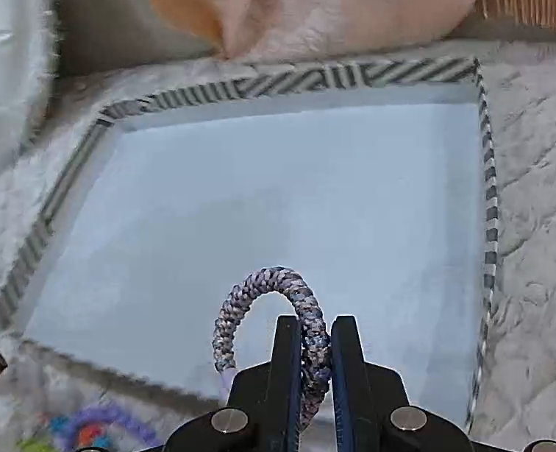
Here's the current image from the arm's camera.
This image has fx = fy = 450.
how far between the point at x=190, y=121 and the point at x=182, y=330
(Unit: mm) Roughly is fine.
Answer:
191
So is the point at x=487, y=282 further from the camera than 80 millimeters, would you say? (Y/N)
Answer:
Y
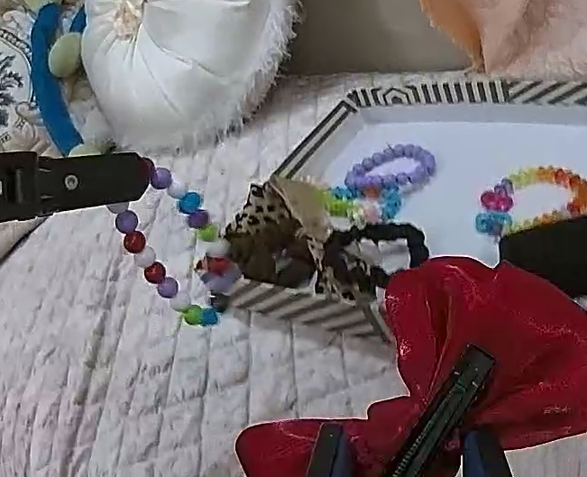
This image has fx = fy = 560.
how far between the point at x=271, y=78 and the point at x=523, y=401
(Unit: mm) Roughly is fine.
Answer:
520
So is the point at x=173, y=51 further from the camera than 300 millimeters, would you say? (Y/N)
Answer:
Y
